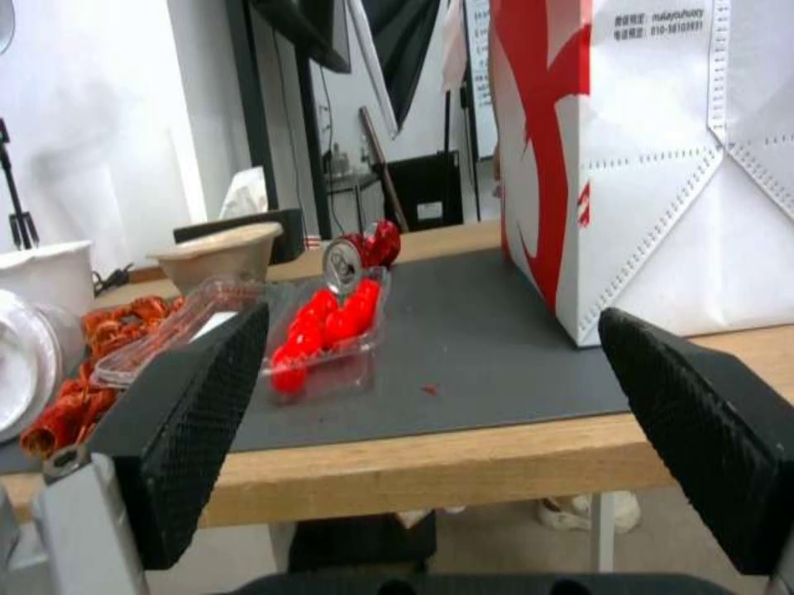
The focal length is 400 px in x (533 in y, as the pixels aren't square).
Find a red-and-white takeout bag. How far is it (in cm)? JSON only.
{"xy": [646, 110], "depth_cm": 25.1}
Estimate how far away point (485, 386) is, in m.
0.266
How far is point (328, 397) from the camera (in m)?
0.291
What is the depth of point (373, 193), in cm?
243.3
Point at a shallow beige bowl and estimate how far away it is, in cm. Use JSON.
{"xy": [238, 250], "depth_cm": 53.1}
